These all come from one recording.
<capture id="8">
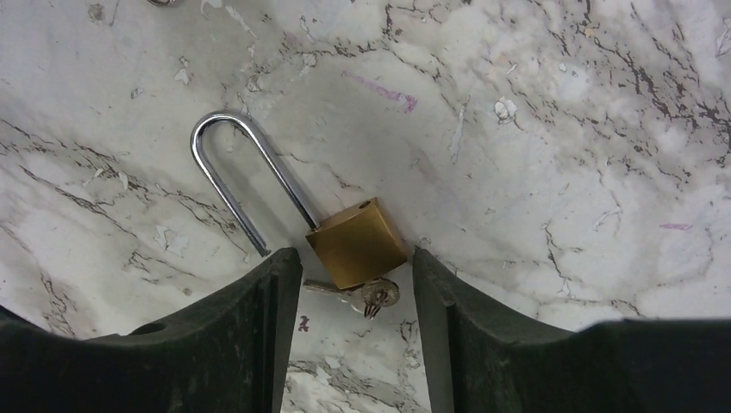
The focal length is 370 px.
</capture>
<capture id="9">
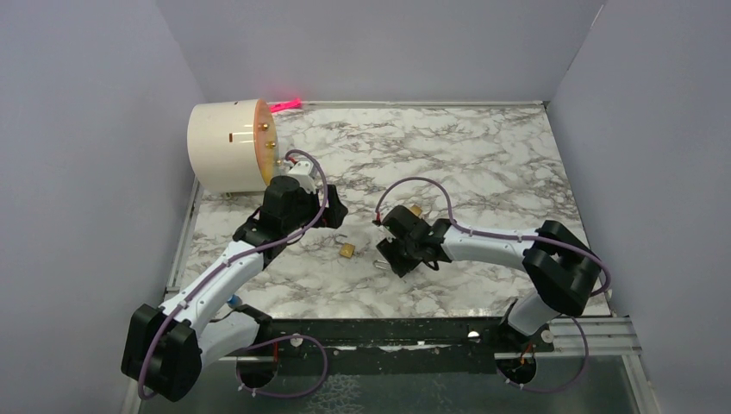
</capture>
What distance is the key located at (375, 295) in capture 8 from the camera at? Roughly 15.5 centimetres
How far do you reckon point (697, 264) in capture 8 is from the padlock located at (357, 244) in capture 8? Roughly 13.6 centimetres
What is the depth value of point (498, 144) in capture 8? Roughly 13.1 centimetres
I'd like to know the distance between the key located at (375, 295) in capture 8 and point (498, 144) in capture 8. Roughly 7.6 centimetres
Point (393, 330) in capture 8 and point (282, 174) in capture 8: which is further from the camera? Point (393, 330) in capture 8
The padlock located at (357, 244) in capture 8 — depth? Roughly 14.0 centimetres
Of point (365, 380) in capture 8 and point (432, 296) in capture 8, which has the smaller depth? Point (432, 296) in capture 8
